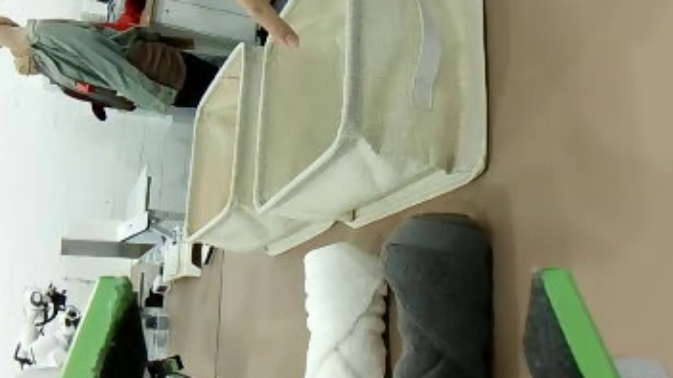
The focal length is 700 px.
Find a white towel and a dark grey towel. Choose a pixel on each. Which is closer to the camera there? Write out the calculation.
White towel: at (348, 354), depth ≈ 61.9 cm
Dark grey towel: at (436, 258), depth ≈ 50.9 cm
Comparison: 50.9 < 61.9
Closer: dark grey towel
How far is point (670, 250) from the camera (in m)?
0.372
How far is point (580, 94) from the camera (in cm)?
47.3
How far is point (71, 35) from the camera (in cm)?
252.2
